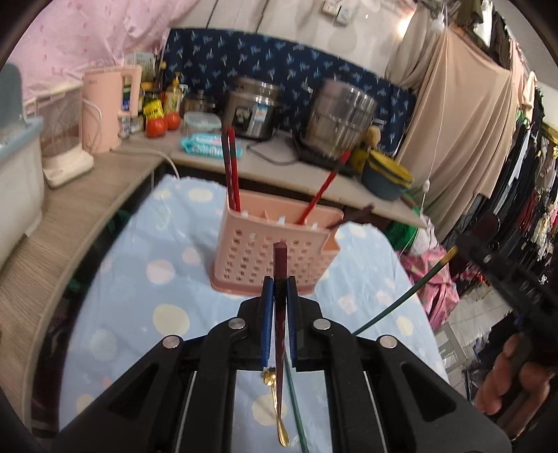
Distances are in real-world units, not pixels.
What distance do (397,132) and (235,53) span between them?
0.980 meters

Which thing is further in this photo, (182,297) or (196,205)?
(196,205)

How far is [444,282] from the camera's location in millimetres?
821

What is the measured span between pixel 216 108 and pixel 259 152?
1.387ft

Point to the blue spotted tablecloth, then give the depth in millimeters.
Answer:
(139, 285), 265 millimeters

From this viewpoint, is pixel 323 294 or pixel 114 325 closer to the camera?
pixel 114 325

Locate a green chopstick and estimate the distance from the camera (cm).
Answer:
(296, 408), 20.5 cm

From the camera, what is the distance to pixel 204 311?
11.06 inches

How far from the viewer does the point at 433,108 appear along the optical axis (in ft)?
2.769

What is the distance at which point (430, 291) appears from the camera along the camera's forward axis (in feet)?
2.602

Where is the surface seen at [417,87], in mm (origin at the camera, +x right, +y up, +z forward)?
(833, 834, 888)

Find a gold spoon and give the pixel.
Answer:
(277, 408)

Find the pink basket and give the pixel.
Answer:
(268, 251)

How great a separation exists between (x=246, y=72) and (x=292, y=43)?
291 millimetres

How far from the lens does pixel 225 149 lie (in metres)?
0.247

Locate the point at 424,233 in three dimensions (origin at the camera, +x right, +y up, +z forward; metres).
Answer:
(0.765, -0.039, 0.951)

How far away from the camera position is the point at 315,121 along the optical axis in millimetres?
774

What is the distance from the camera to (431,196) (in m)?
1.179

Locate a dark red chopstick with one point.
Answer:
(279,313)

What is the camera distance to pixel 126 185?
0.363 m

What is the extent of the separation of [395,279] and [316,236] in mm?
348
